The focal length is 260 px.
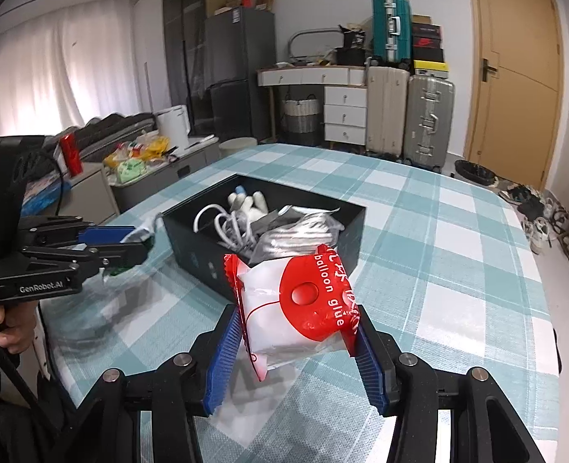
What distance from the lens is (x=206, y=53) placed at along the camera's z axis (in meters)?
2.07

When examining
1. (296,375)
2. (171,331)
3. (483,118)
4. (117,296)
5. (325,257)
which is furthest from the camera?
(483,118)

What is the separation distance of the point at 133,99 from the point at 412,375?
13.274 feet

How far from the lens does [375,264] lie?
27.4 cm

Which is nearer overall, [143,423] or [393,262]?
[143,423]

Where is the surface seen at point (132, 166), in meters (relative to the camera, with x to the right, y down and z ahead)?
(-0.606, -0.268, 0.861)

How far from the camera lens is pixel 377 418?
0.446ft

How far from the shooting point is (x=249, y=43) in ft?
6.09

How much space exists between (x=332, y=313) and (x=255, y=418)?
11.7 centimetres

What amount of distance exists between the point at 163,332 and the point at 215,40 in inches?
106.10

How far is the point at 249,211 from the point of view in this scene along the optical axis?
29.9 cm

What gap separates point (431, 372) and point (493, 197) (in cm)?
55.2

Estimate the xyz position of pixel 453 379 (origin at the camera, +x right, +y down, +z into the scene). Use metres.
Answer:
(0.057, 0.050, 0.061)

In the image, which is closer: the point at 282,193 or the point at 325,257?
the point at 325,257

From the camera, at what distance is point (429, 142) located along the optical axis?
154.6 centimetres

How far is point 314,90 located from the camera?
6.965 feet

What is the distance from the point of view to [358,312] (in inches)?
3.91

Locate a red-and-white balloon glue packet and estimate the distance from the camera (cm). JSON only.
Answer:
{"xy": [299, 305], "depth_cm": 10.4}
